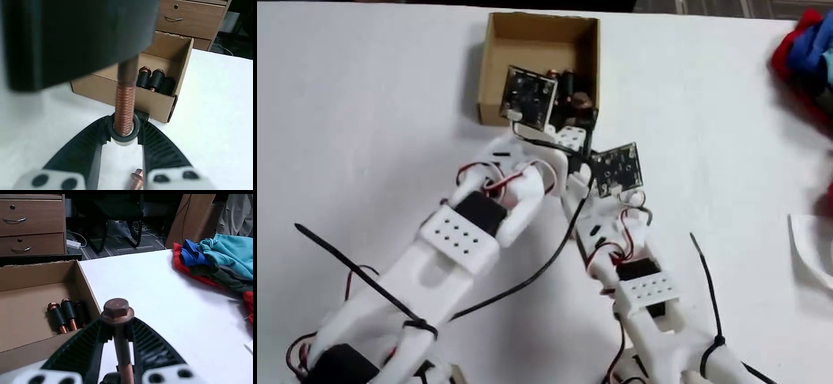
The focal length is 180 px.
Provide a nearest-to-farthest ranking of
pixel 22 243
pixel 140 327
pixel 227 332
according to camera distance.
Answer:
pixel 140 327 < pixel 227 332 < pixel 22 243

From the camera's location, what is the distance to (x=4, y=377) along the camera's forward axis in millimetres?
226

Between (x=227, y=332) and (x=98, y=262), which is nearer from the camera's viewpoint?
(x=227, y=332)

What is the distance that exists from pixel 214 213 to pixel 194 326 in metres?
1.741

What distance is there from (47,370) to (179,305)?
1.112 feet

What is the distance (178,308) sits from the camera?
37.4cm

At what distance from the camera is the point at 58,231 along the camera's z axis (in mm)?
1154

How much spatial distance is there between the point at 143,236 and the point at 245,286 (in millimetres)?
1969

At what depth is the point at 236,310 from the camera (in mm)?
402

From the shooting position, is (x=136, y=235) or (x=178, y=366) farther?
(x=136, y=235)

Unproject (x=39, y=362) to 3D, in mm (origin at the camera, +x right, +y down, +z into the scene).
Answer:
(-124, 105, 255)

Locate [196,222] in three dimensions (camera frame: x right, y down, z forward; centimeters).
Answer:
(68.2, -65.1, 176.3)

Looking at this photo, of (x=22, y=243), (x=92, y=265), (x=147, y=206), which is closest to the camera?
(x=92, y=265)

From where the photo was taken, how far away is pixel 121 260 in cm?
47.5

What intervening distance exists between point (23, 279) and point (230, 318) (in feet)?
1.380

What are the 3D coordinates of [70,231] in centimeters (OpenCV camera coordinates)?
(-63.5, -65.7, 203.2)

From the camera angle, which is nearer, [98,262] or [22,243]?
[98,262]

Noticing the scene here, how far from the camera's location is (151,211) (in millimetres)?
2524

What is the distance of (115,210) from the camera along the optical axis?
1.642 metres

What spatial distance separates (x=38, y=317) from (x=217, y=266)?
38.1cm

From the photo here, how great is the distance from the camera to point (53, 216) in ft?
3.536

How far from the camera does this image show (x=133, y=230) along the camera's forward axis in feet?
7.633

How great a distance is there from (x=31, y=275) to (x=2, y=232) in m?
0.889
